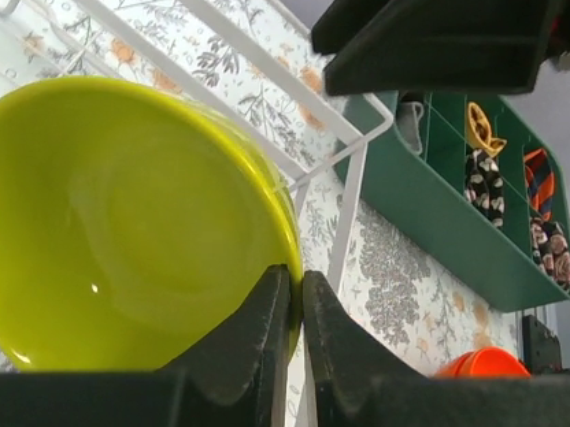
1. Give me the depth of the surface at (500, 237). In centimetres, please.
50.0
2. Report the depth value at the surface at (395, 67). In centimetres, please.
20.9
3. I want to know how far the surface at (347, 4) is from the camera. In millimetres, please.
221
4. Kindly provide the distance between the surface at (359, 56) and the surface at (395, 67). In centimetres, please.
1.5
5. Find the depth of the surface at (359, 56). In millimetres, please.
206
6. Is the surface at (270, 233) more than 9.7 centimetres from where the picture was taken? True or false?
true
